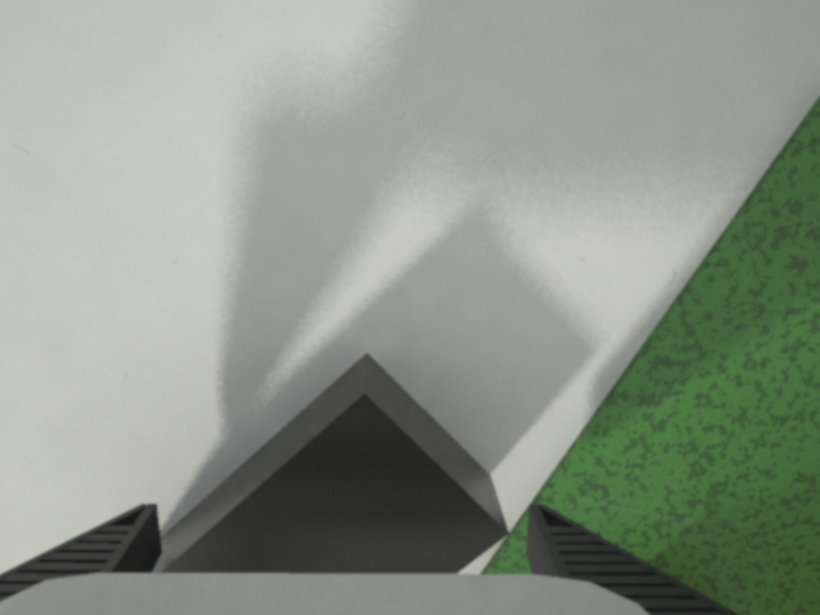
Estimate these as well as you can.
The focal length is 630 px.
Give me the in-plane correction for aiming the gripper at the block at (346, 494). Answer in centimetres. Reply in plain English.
0.2cm right and 1.4cm up should do it.

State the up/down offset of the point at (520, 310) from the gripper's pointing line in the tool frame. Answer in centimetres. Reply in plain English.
I'd say 4.8cm up.

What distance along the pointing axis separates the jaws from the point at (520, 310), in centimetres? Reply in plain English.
That'd be 1.6cm.

